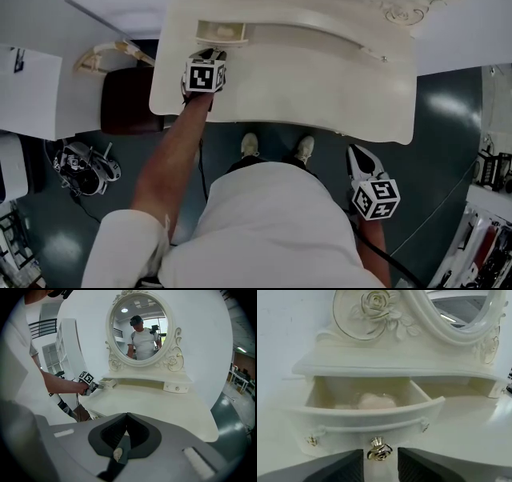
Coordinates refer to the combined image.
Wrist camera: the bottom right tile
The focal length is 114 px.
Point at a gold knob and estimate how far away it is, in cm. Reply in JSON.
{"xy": [379, 449], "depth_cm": 8.4}
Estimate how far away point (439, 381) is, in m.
0.355
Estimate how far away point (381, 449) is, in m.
0.084
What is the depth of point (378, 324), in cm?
22.3
